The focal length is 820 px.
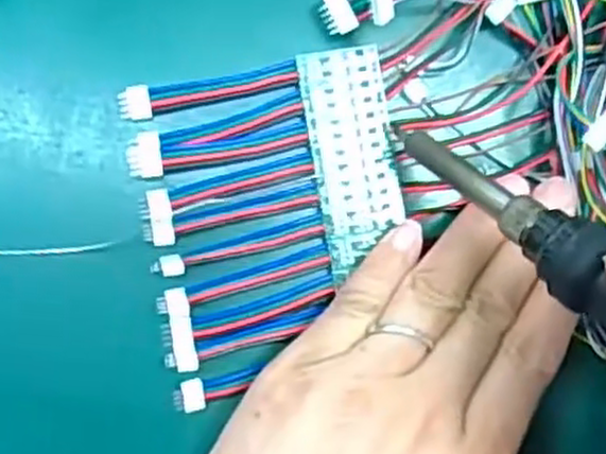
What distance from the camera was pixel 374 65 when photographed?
25.6 cm

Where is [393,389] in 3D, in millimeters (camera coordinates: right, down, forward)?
(25, 45, 224)

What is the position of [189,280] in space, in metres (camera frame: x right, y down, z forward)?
(-0.034, 0.016, 0.248)

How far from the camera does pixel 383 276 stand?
0.243 meters

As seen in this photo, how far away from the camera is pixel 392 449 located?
0.721 feet

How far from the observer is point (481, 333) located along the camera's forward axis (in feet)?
0.792

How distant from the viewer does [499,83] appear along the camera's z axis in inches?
10.61

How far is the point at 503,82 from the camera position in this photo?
0.269 metres

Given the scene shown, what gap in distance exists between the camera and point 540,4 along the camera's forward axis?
0.267 metres

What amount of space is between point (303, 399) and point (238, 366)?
32mm

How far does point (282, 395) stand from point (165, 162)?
78mm

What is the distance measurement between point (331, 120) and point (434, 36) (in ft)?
0.142

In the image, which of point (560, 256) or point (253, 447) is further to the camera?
point (253, 447)

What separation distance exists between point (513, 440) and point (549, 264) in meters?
0.062

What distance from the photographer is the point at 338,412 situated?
0.726 ft

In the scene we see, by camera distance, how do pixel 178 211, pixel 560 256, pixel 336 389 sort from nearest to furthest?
1. pixel 560 256
2. pixel 336 389
3. pixel 178 211

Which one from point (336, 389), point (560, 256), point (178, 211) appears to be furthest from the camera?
point (178, 211)

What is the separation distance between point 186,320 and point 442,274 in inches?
3.04

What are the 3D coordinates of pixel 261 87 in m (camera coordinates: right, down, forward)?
(-0.013, -0.044, 0.257)

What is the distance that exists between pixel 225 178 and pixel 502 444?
11.4 cm

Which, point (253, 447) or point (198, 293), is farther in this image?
point (198, 293)

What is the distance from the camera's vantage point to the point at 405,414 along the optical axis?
0.223 meters

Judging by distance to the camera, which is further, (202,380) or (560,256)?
(202,380)
